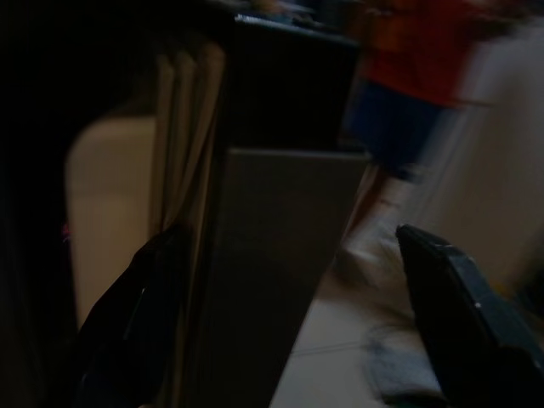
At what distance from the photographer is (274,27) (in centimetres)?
7.7

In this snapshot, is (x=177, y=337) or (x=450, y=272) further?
(x=177, y=337)

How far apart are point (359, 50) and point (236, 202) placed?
0.05 meters

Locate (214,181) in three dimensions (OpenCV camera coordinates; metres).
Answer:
(-0.016, -0.006, 0.088)

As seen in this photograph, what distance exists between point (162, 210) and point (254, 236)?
0.03m

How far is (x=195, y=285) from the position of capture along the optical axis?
0.10 metres

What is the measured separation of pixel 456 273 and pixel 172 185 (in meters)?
0.08

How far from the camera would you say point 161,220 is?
108 millimetres

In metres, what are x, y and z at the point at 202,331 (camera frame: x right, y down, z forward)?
(-0.024, 0.041, 0.108)

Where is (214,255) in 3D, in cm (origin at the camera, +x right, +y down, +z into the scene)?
(-1.7, 1.4, 9.4)

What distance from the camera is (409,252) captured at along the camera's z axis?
0.10 m

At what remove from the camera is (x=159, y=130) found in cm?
9.5

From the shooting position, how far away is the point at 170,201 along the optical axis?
0.10 metres

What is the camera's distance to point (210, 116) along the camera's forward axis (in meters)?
0.09

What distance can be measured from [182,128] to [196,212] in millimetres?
23

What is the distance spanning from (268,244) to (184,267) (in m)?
0.03

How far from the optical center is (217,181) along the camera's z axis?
3.40 inches

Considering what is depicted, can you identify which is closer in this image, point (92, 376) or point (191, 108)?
point (92, 376)

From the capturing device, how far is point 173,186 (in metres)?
0.10
